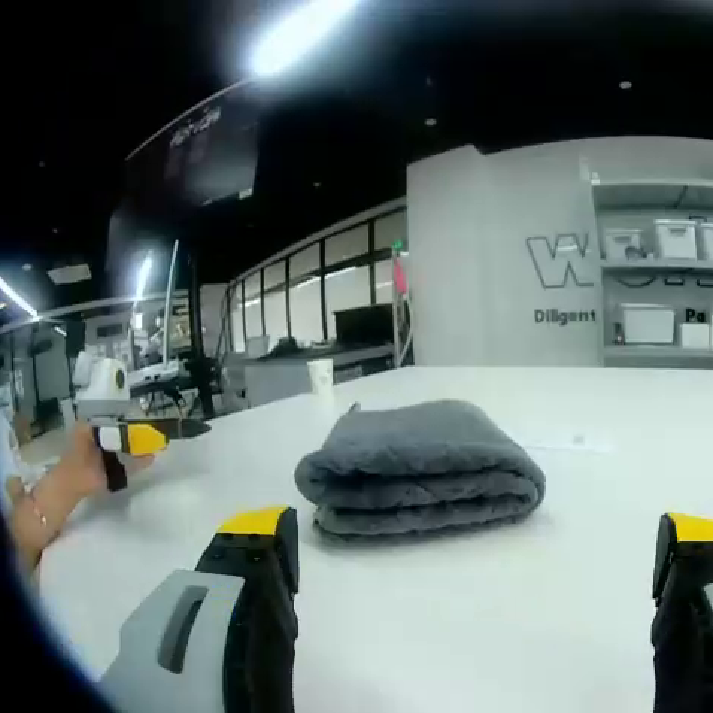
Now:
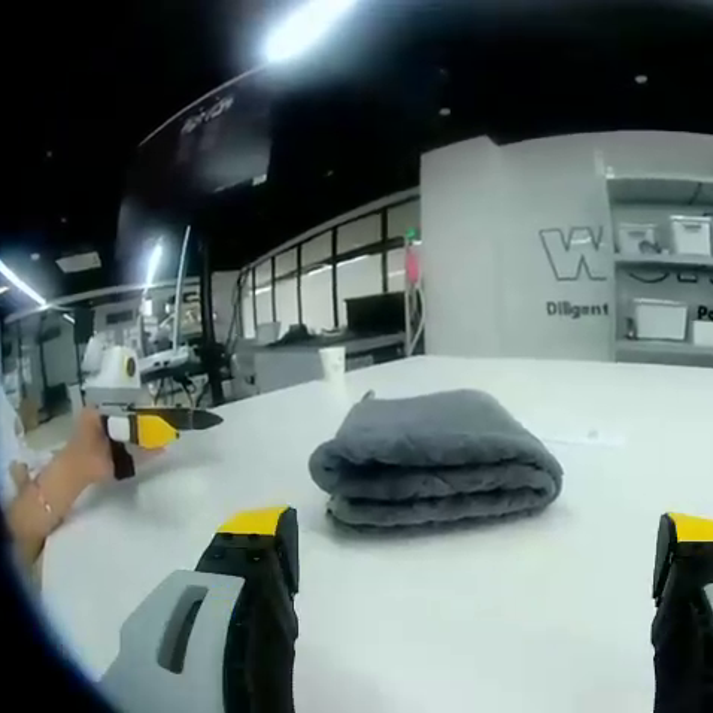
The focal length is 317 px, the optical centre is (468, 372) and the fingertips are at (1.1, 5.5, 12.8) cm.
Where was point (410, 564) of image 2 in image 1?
[396, 571]
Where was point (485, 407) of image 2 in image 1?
[469, 417]
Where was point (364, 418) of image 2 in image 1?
[350, 429]
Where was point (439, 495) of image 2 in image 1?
[422, 504]
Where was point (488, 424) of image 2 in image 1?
[471, 433]
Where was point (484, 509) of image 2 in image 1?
[467, 516]
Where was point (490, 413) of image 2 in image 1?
[473, 423]
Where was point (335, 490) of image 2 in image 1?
[321, 500]
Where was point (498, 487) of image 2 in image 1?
[480, 494]
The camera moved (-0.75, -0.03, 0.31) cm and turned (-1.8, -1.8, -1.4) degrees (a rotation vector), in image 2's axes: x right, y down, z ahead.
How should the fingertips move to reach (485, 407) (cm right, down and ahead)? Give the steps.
In image 1: (469, 417)
Lens distortion: small
Corrected for the turn = (469, 417) rotated by (1.8, 1.8, 1.4) degrees = (478, 407)
Disparity in x = 478 - 485 = -7 px, too small to triangulate
Depth by eye ≈ 30.3 cm
Right of the camera = (x - centre x) * depth / focal length = (485 - 468) * 30.3 / 317 = 1.6 cm
Down from the camera = (y - centre y) * depth / focal length = (407 - 372) * 30.3 / 317 = 3.3 cm
From the fingertips = (right, down, depth) - fingertips = (1.6, 3.3, 30.3) - (1.1, 5.5, 12.8) = (0.5, -2.2, 17.5) cm
Between the fingers? no
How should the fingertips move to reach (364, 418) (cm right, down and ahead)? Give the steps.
In image 1: (350, 429)
Lens distortion: small
Corrected for the turn = (350, 429) rotated by (1.8, 1.8, 1.4) degrees = (361, 415)
Disparity in x = 361 - 364 = -3 px, too small to triangulate
Depth by eye ≈ 28.9 cm
Right of the camera ≈ -9.9 cm
Down from the camera ≈ 4.4 cm
From the fingertips = (right, down, depth) - fingertips = (-9.9, 4.4, 28.9) - (1.1, 5.5, 12.8) = (-11.0, -1.1, 16.1) cm
Between the fingers? no
